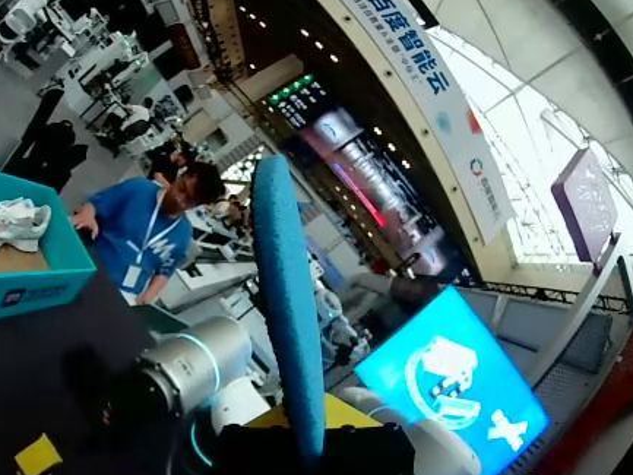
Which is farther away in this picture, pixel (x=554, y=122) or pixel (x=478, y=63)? Pixel (x=478, y=63).
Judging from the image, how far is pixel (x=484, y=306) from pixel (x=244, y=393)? 13.5 feet.
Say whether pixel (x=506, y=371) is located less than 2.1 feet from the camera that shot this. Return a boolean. False
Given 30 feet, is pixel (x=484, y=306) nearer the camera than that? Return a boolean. True
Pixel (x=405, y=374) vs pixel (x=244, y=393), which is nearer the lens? Pixel (x=244, y=393).
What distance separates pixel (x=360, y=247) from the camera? 22.0 feet.
